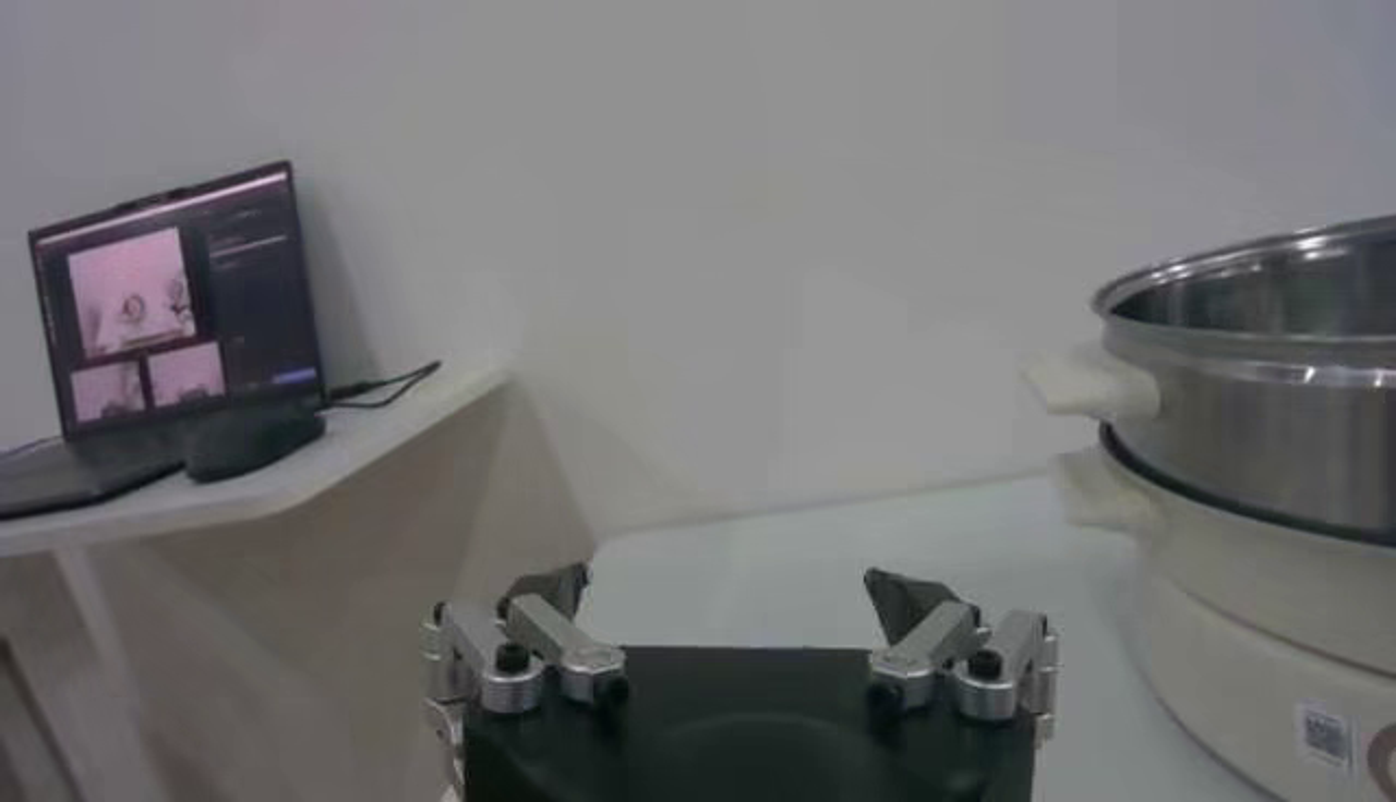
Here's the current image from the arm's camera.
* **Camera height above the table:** 319 millimetres
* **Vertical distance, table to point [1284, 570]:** 132 millimetres
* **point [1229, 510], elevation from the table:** 154 millimetres
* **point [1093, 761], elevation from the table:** 0 millimetres
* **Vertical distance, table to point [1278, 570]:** 131 millimetres
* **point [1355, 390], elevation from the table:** 207 millimetres
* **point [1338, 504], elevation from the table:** 165 millimetres
